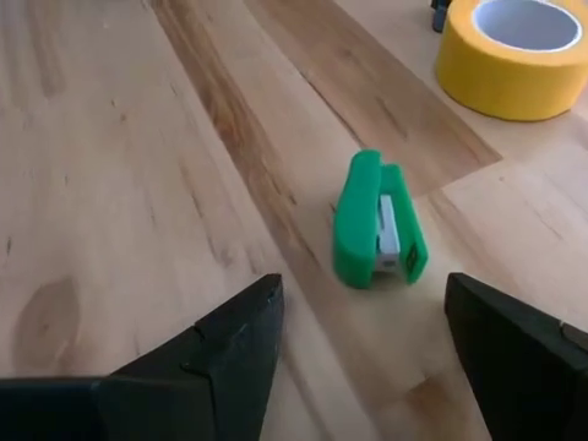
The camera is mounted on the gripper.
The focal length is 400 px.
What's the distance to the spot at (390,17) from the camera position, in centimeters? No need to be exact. 20
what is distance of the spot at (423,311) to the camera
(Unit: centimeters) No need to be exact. 11
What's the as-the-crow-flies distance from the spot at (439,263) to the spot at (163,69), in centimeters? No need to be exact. 14
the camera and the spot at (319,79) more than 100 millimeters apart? yes
